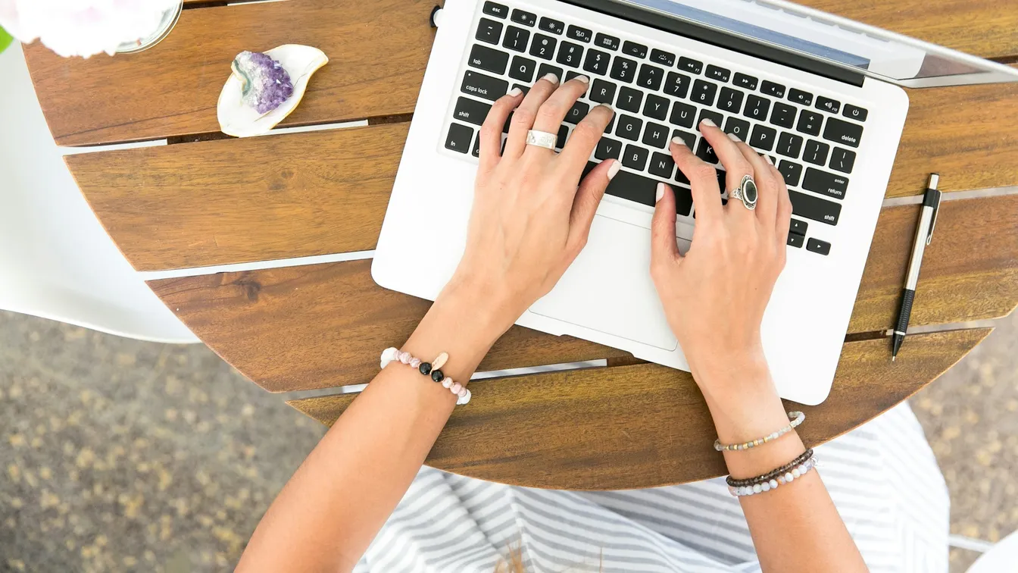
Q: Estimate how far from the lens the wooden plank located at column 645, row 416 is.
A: I'd say 56.9 centimeters.
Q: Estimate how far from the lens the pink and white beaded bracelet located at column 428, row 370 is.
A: I'd say 53.8 centimeters.
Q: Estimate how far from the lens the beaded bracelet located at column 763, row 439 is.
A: I'd say 54.5 centimeters.
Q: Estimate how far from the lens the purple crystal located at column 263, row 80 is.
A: I'd say 54.1 centimeters.
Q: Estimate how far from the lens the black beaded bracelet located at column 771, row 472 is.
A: I'd say 55.0 centimeters.
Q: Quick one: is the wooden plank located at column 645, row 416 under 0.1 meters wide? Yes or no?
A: Yes.
